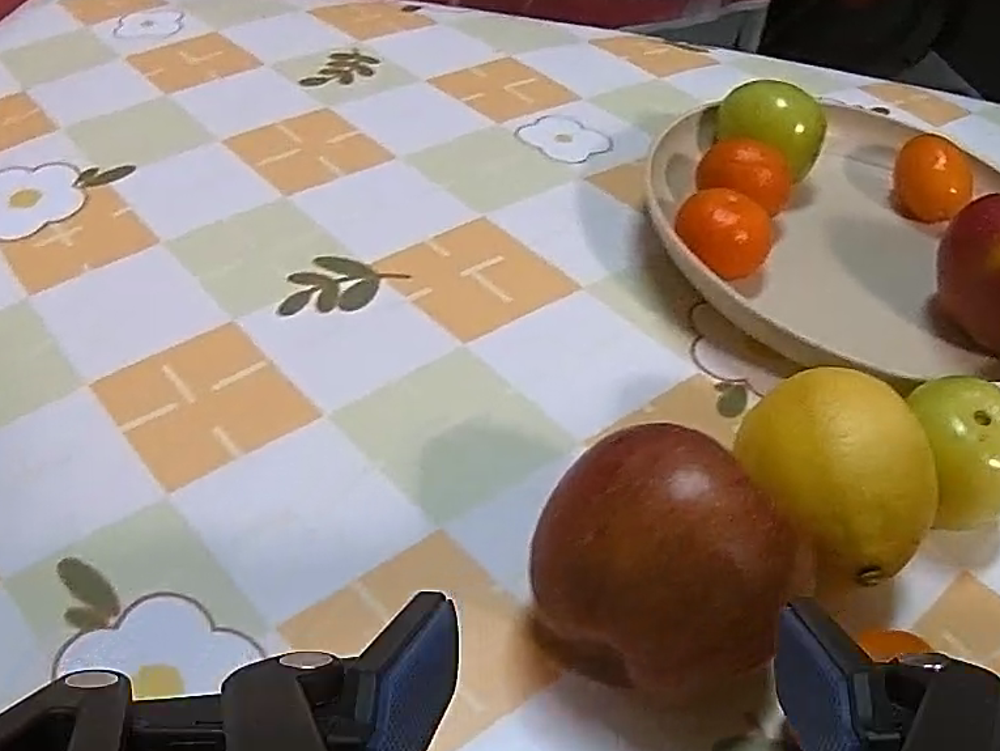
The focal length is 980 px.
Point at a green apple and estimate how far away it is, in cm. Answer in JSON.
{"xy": [974, 425], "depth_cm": 27.9}
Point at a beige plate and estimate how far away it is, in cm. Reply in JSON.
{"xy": [843, 289], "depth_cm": 38.0}
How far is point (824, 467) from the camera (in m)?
0.25
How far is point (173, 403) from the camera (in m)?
0.28
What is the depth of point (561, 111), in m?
0.46
